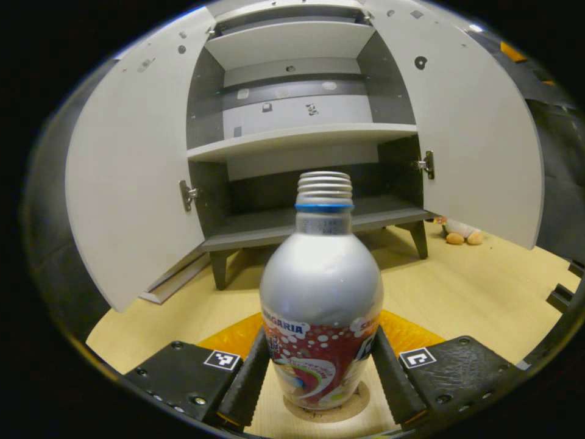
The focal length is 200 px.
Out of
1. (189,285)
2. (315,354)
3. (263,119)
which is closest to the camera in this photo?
(315,354)

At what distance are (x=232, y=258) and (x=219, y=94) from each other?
0.58m

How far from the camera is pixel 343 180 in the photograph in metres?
0.09

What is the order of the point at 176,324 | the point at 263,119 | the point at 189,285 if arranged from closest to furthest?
the point at 176,324 < the point at 189,285 < the point at 263,119

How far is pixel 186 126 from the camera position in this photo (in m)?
0.31

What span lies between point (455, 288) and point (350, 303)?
31.1 centimetres

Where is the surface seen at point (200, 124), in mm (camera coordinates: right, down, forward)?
(-230, -254, 375)

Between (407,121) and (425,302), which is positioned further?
(407,121)

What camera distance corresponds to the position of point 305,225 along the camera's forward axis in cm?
8.7

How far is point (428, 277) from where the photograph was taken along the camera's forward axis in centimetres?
28.0

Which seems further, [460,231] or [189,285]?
[189,285]

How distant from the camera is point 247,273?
17.24 inches

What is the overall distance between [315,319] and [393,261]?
0.37 metres

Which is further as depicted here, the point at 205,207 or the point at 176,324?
the point at 205,207

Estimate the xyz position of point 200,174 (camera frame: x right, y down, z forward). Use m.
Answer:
(-0.195, -0.104, 0.365)

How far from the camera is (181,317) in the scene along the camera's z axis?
11.48 inches

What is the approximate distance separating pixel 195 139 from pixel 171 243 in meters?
0.26

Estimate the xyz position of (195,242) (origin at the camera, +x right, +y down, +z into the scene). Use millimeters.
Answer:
(-173, 44, 312)

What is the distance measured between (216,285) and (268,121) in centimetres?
53.1

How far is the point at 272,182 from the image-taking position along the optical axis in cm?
55.2

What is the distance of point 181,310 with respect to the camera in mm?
315

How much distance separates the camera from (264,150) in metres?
0.43

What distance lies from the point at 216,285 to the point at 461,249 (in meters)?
0.58
